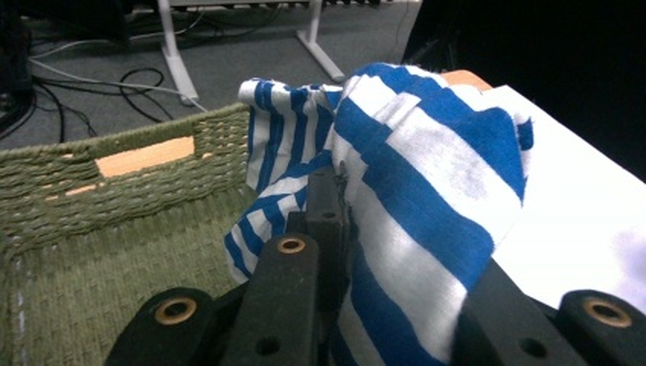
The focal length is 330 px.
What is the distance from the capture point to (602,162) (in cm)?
54.9

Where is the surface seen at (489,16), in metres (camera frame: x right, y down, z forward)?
(0.693, -0.698, 1.365)

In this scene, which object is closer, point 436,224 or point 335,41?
point 436,224

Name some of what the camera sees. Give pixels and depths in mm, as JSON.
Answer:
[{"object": "cloth", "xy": [425, 176], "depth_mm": 71}, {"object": "basket", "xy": [115, 199], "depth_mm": 296}]

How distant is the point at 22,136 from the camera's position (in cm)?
117.5

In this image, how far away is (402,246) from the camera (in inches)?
2.77

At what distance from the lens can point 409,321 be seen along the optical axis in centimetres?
6.7

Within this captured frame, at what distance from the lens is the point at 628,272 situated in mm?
405

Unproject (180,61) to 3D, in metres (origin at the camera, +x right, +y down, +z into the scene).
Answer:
(-0.668, -0.572, 1.544)

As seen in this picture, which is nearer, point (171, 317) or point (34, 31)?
point (171, 317)

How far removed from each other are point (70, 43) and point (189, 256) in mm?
1780

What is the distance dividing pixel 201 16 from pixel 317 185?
2112 mm

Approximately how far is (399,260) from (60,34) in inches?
80.81

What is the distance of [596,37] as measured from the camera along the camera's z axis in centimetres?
103.4

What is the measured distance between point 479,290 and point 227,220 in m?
0.312

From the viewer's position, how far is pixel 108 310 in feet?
0.900

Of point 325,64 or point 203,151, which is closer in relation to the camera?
point 203,151

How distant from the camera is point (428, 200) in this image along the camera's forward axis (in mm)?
70
